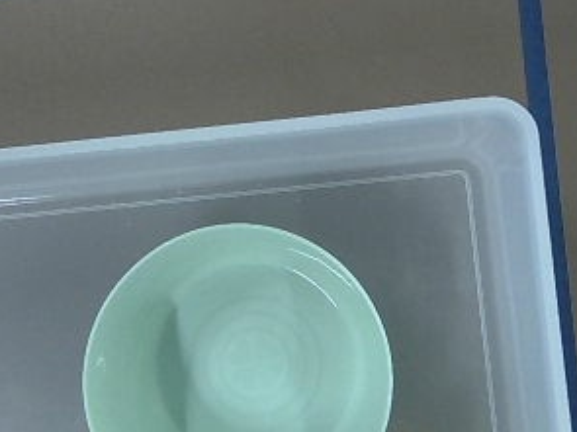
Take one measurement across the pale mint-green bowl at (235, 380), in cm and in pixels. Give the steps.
Physical span: about 12.0 cm
Edge pixels: (83, 383), (392, 383)
Span in the image = 392 - 83 = 309 px
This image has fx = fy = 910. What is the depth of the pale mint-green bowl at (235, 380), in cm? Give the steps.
Distance from the camera = focal length * physical span / span in the image = 910 * 12.0 / 309 = 35.3 cm
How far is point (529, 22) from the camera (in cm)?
39.9
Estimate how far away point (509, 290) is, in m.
0.387
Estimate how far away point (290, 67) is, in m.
0.402
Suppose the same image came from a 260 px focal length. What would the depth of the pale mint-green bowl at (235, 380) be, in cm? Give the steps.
Distance from the camera = focal length * physical span / span in the image = 260 * 12.0 / 309 = 10.1 cm
